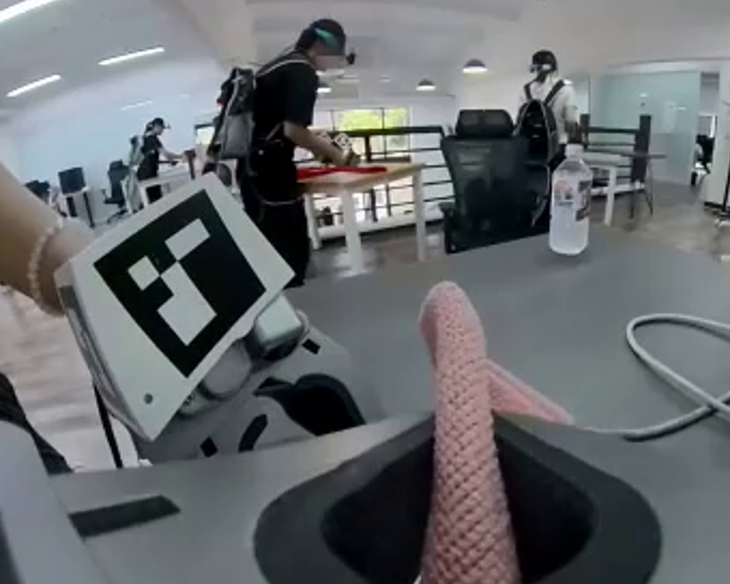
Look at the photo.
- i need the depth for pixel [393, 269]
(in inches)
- 22.1 inches
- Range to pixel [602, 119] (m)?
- 4.100 metres
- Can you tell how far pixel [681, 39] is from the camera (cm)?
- 221.7 centimetres
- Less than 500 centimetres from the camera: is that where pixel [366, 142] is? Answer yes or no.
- Yes
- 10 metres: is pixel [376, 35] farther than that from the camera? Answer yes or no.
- No
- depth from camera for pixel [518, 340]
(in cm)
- 33.6 centimetres
